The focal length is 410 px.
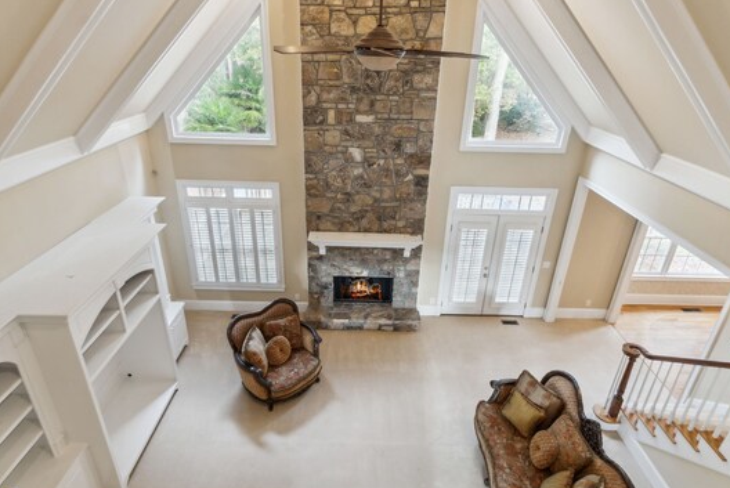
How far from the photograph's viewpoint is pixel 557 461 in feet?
14.3

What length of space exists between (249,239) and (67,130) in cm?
311

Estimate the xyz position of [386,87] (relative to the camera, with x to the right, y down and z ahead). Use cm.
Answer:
(32, -233, 589)

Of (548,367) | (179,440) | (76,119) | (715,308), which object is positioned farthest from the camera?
(715,308)

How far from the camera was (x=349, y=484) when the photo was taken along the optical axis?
4.69 m

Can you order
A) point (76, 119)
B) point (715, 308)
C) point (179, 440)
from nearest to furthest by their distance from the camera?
1. point (76, 119)
2. point (179, 440)
3. point (715, 308)

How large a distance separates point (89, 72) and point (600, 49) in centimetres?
506

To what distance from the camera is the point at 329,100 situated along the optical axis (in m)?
5.96

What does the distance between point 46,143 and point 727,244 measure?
22.6ft

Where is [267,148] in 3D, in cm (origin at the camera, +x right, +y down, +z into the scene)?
(-153, -152, 635)

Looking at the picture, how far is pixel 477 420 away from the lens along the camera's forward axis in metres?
4.98

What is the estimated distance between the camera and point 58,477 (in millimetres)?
3897

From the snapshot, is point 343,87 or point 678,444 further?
point 343,87

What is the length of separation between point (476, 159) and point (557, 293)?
9.72ft

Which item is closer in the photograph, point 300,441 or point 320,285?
point 300,441

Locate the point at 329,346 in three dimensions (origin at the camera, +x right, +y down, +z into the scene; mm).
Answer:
(-578, 1685, 6851)

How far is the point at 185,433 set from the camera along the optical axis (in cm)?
527

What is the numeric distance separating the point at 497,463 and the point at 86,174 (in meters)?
5.86

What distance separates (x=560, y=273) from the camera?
23.4 ft

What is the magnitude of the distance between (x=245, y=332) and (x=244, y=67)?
3878 millimetres

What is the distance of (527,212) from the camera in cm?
678

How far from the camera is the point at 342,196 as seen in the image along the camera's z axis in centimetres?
663
